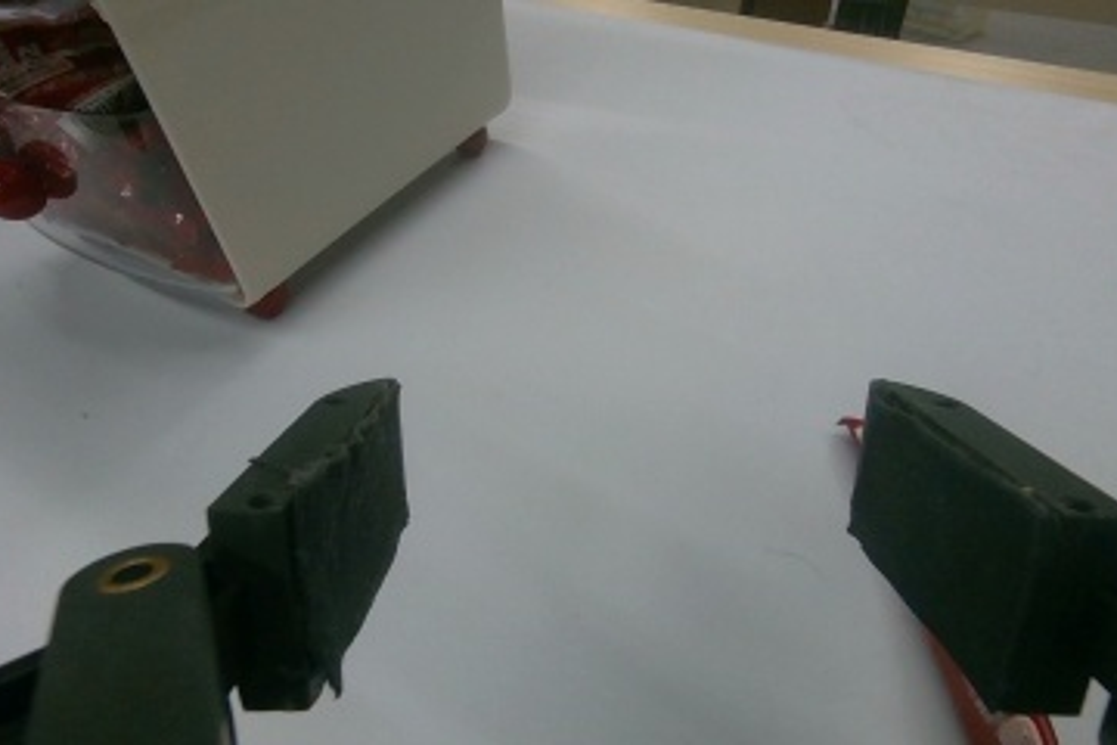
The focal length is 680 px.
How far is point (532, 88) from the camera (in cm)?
34.8
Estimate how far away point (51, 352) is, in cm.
22.9
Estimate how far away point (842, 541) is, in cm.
16.8
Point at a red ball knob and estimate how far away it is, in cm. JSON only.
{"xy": [7, 190], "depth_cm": 19.4}
